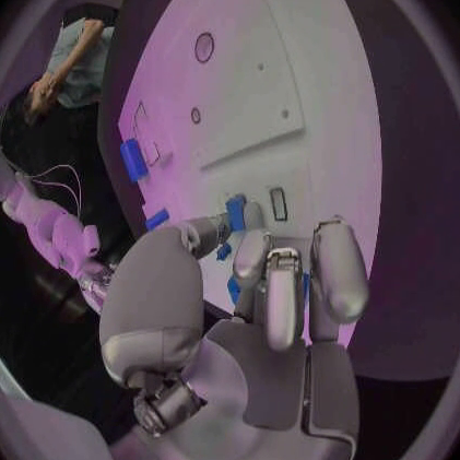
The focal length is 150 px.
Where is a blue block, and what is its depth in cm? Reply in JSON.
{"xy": [131, 153], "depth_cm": 20.8}
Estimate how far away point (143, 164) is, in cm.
22.7
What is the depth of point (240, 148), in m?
0.113
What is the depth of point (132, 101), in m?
0.180
